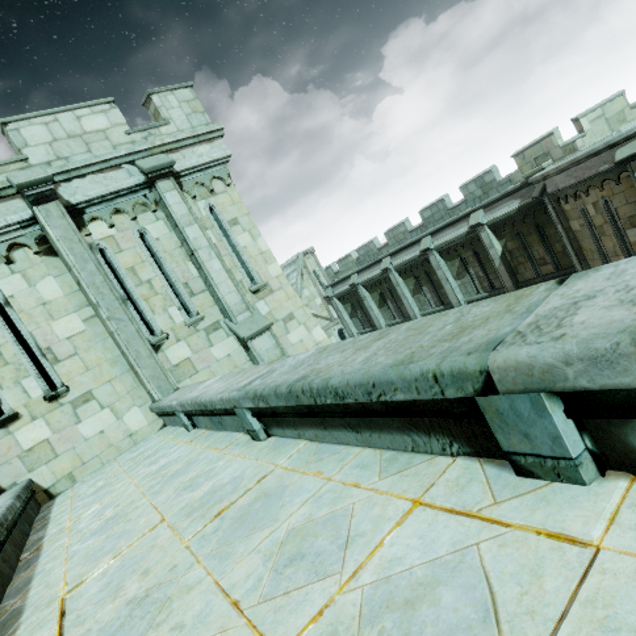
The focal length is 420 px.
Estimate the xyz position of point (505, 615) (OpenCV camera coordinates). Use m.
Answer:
(0.57, 0.90, 1.22)

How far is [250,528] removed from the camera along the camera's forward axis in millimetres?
2595

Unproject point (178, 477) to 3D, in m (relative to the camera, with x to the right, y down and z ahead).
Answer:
(-1.57, 1.80, 4.68)

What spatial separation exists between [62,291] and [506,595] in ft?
32.6

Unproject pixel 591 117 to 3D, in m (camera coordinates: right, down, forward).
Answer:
(12.87, -9.35, 19.92)

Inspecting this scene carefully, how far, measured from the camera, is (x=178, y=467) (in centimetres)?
514

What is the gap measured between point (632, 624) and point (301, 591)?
48.9 inches

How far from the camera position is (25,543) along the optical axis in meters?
5.64

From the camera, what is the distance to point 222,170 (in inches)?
449

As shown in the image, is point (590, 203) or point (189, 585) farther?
point (590, 203)

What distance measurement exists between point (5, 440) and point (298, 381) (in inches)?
313

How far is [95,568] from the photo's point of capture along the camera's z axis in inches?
132

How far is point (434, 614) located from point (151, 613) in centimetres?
173

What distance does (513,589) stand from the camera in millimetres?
1285

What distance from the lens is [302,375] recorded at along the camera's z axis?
3.18 metres

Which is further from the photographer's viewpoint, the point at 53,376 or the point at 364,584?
the point at 53,376

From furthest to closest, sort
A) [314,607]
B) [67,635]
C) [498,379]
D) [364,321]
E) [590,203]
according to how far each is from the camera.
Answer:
1. [364,321]
2. [590,203]
3. [67,635]
4. [314,607]
5. [498,379]

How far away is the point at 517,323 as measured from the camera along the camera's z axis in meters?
1.74

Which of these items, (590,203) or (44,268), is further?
(590,203)

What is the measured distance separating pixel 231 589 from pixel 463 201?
2666 cm

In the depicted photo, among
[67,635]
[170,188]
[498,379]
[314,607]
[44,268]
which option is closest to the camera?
[498,379]

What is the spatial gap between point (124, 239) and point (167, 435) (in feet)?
15.7

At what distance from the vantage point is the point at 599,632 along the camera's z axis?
102cm
